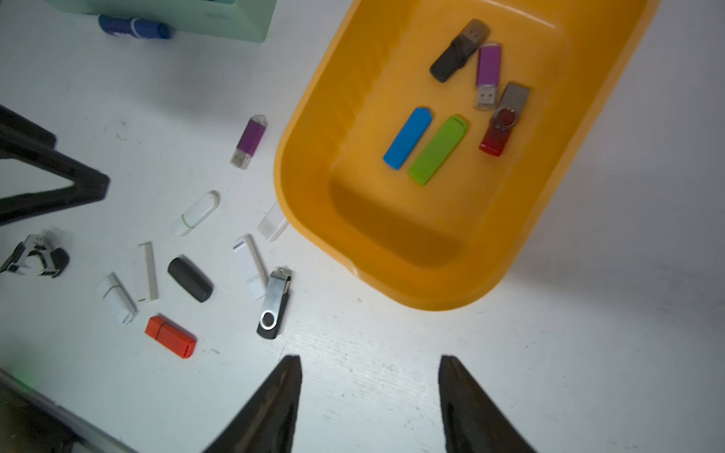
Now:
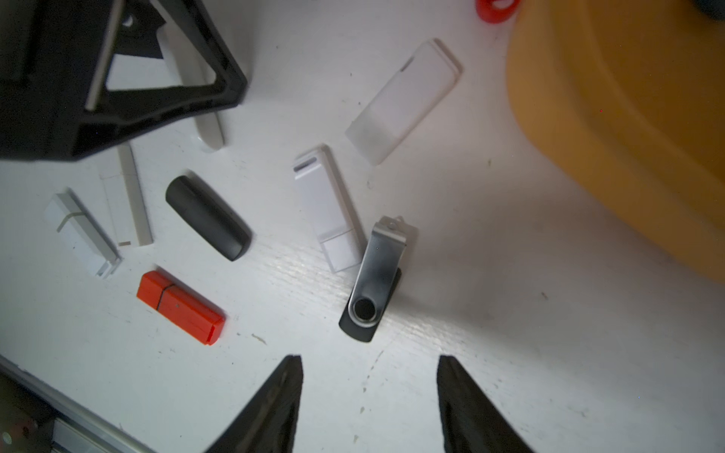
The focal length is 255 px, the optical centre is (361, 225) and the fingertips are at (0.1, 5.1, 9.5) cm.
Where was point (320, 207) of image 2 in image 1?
[246, 265]
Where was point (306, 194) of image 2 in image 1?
[238, 259]
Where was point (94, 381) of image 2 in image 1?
[108, 403]
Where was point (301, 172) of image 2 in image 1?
[236, 248]
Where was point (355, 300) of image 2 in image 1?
[263, 314]
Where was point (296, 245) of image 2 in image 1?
[235, 289]
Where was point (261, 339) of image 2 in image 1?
[217, 351]
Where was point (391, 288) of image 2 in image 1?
[281, 305]
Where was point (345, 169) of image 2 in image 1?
[259, 245]
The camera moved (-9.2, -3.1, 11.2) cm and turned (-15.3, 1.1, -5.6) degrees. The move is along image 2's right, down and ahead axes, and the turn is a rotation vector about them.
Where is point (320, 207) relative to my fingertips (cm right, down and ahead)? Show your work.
Same point in image 1: (246, 265)
Lens distortion: small
Corrected for the turn = (246, 265) rotated by (15.3, -1.1, 5.6) degrees = (240, 185)
Parallax in x = 240 − 320 = -80 px
Pixels from centre = 240 − 361 = -121 px
Depth = (focal length × move right − pixels from centre × move ahead) ÷ parallax = (255 × (-9.2) − (-121) × 11.2) ÷ (-80) = (-2346 − (-1355.2)) ÷ (-80) = -990.8 ÷ (-80) = 12.4 cm
Right of the camera = (x − centre x) × depth ÷ focal length = (320 − 361) × 12.4 ÷ 255 = -2.0 cm
Down from the camera = (y − centre y) × depth ÷ focal length = (207 − 225) × 12.4 ÷ 255 = -0.9 cm
Offset = (right, down, depth) − fingertips = (-2.0, -0.9, 12.4) − (0.1, 5.1, 9.5) = (-2.1, -6.0, 2.9) cm
If I closed now, would that point be between the fingertips? no
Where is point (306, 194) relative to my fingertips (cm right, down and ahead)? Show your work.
Same point in image 1: (238, 259)
Lens distortion: small
Corrected for the turn = (238, 259) rotated by (15.3, -1.1, 5.6) degrees = (232, 178)
Parallax in x = 232 − 306 = -74 px
Pixels from centre = 232 − 361 = -129 px
Depth = (focal length × move right − pixels from centre × move ahead) ÷ parallax = (255 × (-9.2) − (-129) × 11.2) ÷ (-74) = (-2346 − (-1444.8)) ÷ (-74) = -901.2 ÷ (-74) = 12.2 cm
Right of the camera = (x − centre x) × depth ÷ focal length = (306 − 361) × 12.2 ÷ 255 = -2.6 cm
Down from the camera = (y − centre y) × depth ÷ focal length = (194 − 225) × 12.2 ÷ 255 = -1.5 cm
Offset = (right, down, depth) − fingertips = (-2.6, -1.5, 12.2) − (0.1, 5.1, 9.5) = (-2.7, -6.6, 2.7) cm
If I closed now, would that point be between the fingertips? no
